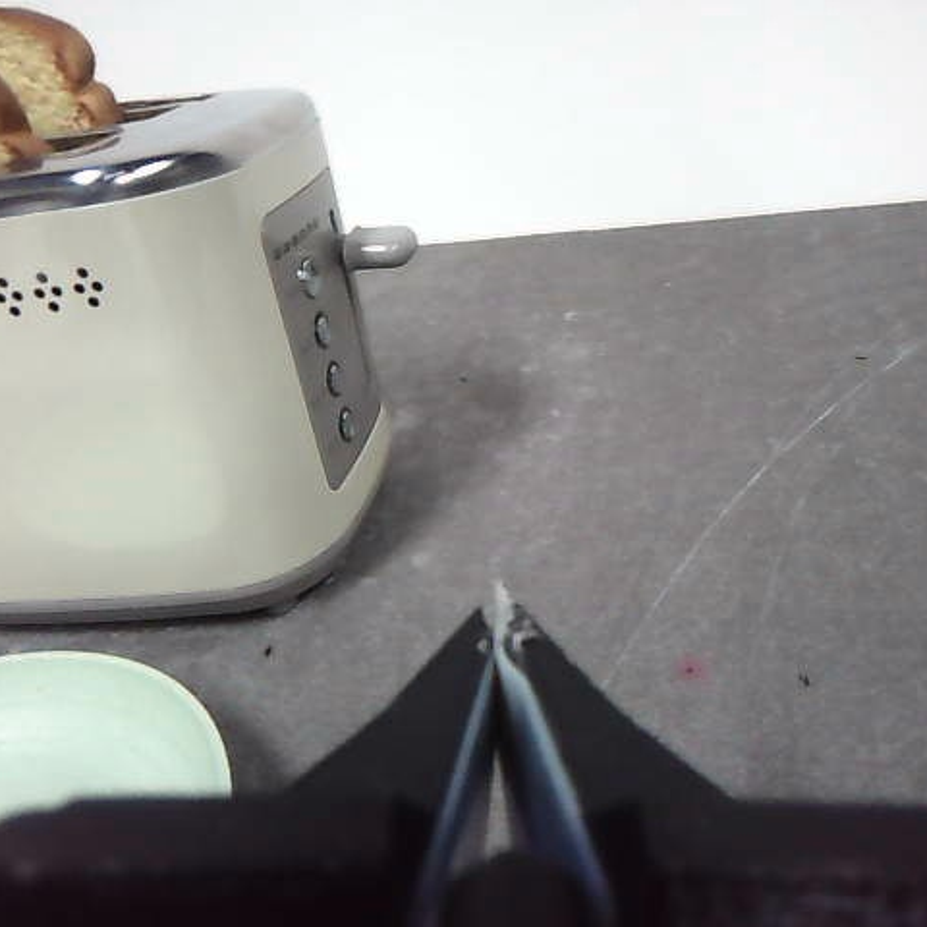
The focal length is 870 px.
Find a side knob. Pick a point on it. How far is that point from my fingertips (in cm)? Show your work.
Where the fingertips would meet: pixel (499, 628), depth ≈ 13.4 cm
Side knob: pixel (379, 244), depth ≈ 35.7 cm
Forward = object depth − fingertip depth = 35.7 − 13.4 = 22.3 cm
Right of the fingertips ≈ -4.9 cm
Down from the fingertips ≈ -11.5 cm
Straight-line distance = √(forward² + right² + down²) = √(22.3² + (-4.9)² + (-11.5)²) = 25.6 cm
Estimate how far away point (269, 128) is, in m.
0.31
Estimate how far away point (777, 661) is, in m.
0.30
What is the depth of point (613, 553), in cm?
36.6
